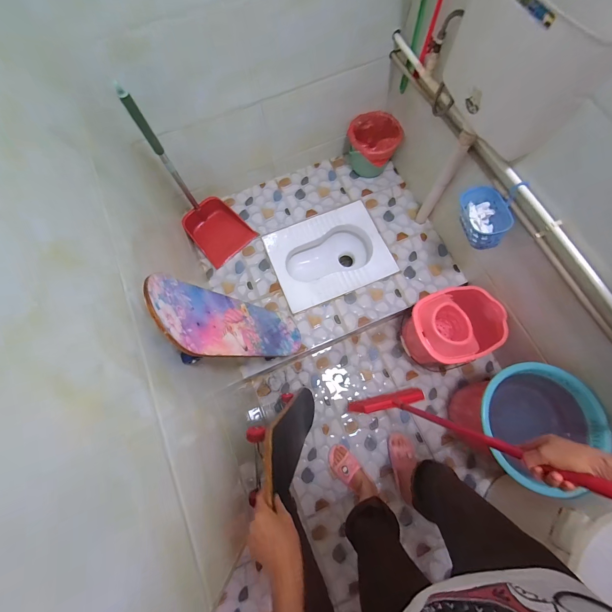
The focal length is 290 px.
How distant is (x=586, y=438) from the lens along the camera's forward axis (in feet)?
3.045

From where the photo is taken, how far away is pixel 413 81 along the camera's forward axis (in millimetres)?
1095

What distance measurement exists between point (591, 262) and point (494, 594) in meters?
0.862

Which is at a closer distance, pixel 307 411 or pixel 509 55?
pixel 509 55

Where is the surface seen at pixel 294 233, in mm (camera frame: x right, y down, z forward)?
(-54, -352, 1395)

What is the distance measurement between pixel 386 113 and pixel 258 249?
32.92 inches

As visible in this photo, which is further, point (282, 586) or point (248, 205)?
point (248, 205)

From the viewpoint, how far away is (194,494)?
48.6 cm

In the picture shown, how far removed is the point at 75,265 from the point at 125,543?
38.5 centimetres

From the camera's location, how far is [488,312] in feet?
3.760

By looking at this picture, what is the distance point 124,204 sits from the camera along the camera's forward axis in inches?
28.67

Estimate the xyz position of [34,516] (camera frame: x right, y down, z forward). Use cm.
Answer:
(-23.1, 17.9, 24.3)

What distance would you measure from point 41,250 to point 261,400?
1.065 meters

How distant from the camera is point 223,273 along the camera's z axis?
4.388ft

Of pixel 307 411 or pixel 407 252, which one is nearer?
pixel 307 411

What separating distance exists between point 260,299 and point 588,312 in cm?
112.0

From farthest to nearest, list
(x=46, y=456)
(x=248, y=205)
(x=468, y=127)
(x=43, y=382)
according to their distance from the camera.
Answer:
(x=248, y=205)
(x=468, y=127)
(x=43, y=382)
(x=46, y=456)

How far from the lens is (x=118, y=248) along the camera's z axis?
0.584 metres

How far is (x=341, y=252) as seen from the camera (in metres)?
1.535

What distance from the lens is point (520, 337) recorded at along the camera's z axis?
1131 millimetres

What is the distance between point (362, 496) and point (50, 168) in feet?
4.425

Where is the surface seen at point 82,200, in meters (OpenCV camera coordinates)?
(-0.415, -0.196, 0.531)

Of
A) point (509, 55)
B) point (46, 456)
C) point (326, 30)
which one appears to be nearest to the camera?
point (46, 456)
